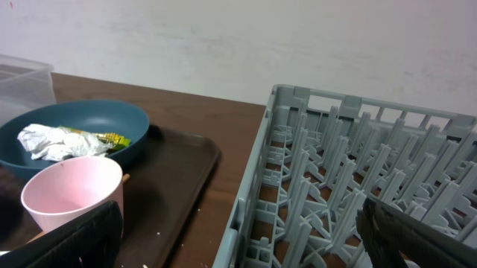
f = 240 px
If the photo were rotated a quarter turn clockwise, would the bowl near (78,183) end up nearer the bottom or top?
Top
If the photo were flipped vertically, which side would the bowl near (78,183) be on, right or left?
Left
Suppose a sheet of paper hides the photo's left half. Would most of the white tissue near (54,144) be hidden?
Yes
